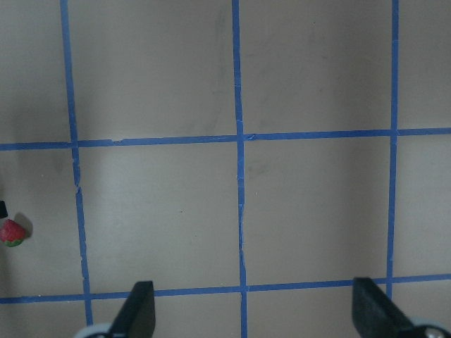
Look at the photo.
- tool tip to the strawberry at x=13, y=234: 0.45 m
